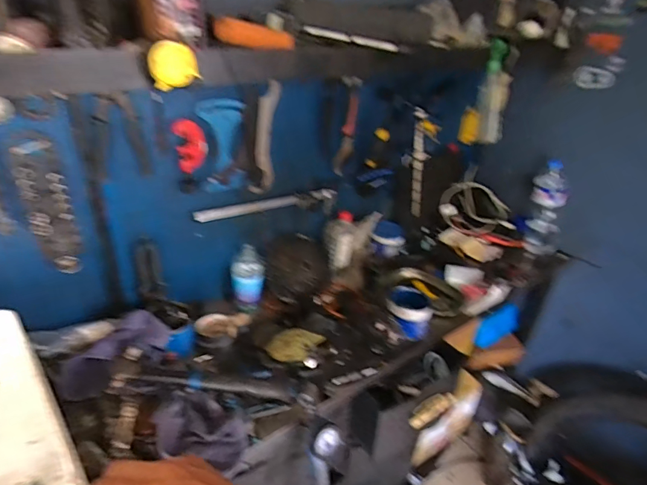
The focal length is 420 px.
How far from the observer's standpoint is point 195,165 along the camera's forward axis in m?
0.863

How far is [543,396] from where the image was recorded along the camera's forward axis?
1559 millimetres

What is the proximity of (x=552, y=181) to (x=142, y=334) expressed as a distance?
4.063 ft

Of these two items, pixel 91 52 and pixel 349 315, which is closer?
pixel 91 52

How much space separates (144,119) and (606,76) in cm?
125.5

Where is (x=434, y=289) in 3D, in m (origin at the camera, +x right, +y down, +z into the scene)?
(0.315, 0.133, 1.184)

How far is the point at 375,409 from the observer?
90.0 centimetres

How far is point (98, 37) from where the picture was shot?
557 millimetres

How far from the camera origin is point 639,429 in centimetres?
122.3

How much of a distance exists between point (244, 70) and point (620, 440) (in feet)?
5.084

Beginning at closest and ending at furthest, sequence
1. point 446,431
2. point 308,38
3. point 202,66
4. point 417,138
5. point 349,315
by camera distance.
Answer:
point 202,66
point 308,38
point 349,315
point 417,138
point 446,431

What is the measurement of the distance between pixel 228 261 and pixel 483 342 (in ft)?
3.266

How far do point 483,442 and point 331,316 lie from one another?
109.8 centimetres

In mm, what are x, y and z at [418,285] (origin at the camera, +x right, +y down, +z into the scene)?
(271, 123, 1188)

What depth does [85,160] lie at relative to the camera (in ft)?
2.443

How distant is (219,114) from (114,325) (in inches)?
19.21

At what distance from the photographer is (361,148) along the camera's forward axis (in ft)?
3.744

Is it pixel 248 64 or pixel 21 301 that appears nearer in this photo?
pixel 248 64

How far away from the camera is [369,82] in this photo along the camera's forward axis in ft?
3.409

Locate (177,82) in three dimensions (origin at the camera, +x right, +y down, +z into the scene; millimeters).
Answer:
(-199, -217, 564)

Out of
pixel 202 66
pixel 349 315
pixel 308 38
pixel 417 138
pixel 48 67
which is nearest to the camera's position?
pixel 48 67

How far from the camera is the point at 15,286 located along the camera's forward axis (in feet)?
2.459

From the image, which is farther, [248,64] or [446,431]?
[446,431]
